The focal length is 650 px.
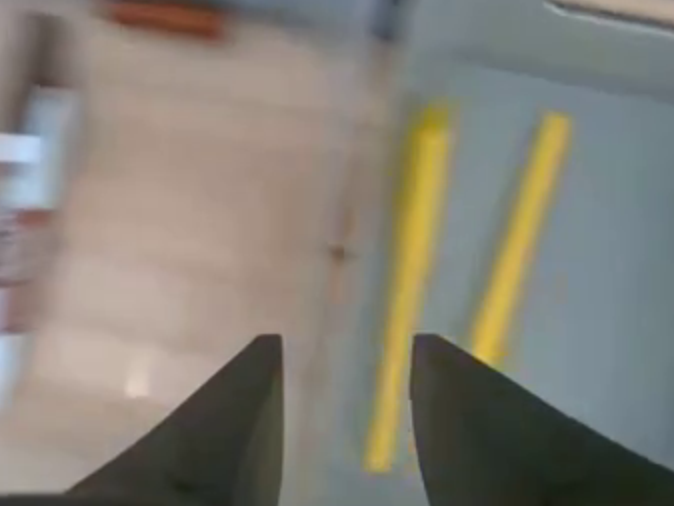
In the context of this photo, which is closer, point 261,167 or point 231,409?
point 231,409

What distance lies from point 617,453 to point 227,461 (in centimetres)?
4.0

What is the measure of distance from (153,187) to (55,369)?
0.081 metres

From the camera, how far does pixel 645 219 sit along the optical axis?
0.246 metres

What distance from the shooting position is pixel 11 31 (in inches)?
9.77

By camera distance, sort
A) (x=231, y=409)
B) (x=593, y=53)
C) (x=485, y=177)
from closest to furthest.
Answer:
(x=231, y=409)
(x=593, y=53)
(x=485, y=177)

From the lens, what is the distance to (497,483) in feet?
0.246

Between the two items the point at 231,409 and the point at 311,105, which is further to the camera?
the point at 311,105

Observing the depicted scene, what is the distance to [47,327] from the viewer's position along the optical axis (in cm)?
24.7

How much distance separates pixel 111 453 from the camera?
24.7cm

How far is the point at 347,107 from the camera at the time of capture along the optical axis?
0.246 metres

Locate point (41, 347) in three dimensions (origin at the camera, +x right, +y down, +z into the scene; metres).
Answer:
(-0.117, 0.037, 0.247)

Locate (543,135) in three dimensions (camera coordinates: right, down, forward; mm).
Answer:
(75, -43, 244)

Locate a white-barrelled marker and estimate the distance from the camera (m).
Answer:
(7,237), 0.235 m

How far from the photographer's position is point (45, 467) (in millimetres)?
248

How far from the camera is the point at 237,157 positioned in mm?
247

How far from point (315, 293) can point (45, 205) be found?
10.8 centimetres

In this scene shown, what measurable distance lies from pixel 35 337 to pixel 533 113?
20.9 centimetres
